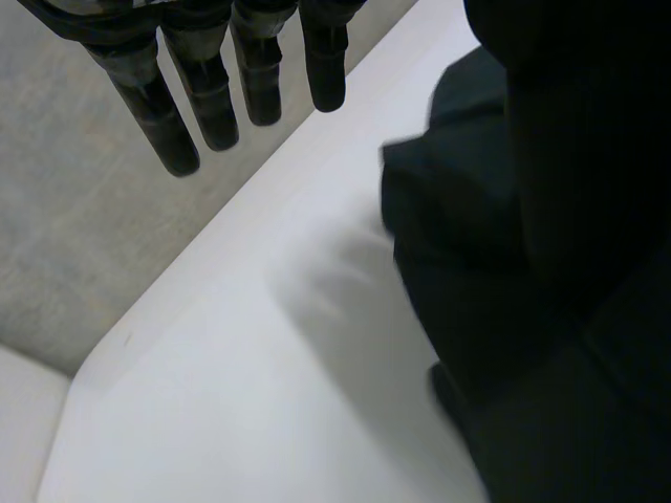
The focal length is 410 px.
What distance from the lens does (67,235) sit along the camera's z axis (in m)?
0.470

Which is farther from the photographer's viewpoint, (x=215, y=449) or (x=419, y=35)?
(x=419, y=35)

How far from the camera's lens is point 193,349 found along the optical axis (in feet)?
1.024

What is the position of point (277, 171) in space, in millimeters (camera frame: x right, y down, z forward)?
(-67, -95, 466)

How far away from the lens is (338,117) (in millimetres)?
442

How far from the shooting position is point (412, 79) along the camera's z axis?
1.207 ft

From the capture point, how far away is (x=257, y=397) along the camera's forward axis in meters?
0.219

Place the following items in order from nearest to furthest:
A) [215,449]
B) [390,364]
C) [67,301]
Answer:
[390,364], [215,449], [67,301]

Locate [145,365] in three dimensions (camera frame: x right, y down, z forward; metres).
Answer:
(-0.168, 0.097, 0.360)

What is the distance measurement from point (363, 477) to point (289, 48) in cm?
48.8

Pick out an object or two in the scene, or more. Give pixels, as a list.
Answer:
- cloth (461,241)

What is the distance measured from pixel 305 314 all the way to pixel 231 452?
0.080m

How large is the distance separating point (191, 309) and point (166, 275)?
15.6 centimetres

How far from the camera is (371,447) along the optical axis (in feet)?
0.497

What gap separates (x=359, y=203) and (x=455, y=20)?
9.35 inches

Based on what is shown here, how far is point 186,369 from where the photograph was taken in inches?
11.79

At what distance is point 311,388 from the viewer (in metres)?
0.195
